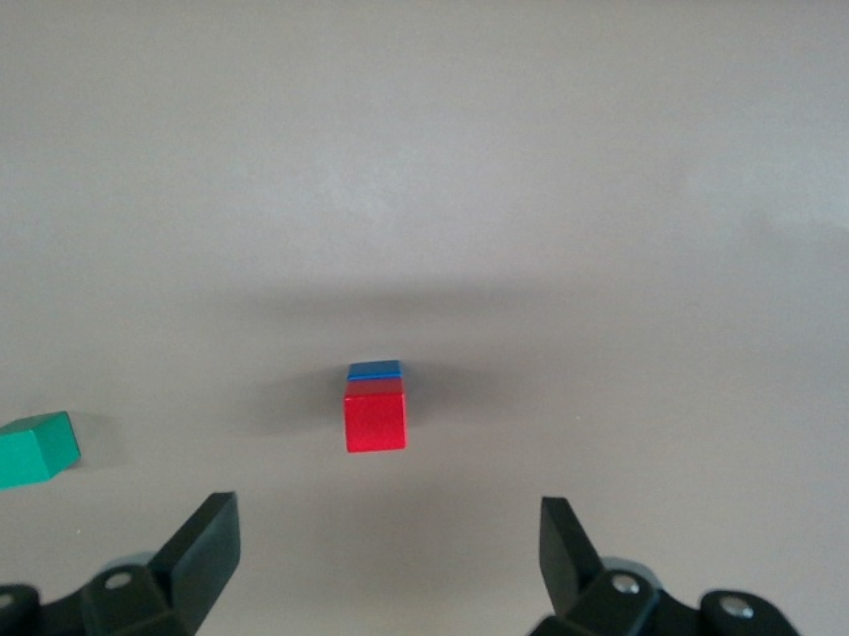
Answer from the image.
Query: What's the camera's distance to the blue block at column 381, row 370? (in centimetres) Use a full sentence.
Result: In this image, the depth of the blue block at column 381, row 370 is roughly 47.9 cm.
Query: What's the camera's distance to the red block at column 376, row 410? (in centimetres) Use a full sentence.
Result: In this image, the depth of the red block at column 376, row 410 is roughly 41.4 cm.
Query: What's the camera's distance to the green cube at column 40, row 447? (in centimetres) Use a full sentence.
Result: In this image, the depth of the green cube at column 40, row 447 is roughly 44.9 cm.
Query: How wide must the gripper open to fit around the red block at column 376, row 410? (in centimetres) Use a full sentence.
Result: The estimated width of the red block at column 376, row 410 is 4.8 cm.
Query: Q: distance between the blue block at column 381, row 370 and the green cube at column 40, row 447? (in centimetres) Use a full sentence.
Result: Measured point to point, the blue block at column 381, row 370 and the green cube at column 40, row 447 are 30.8 cm apart.
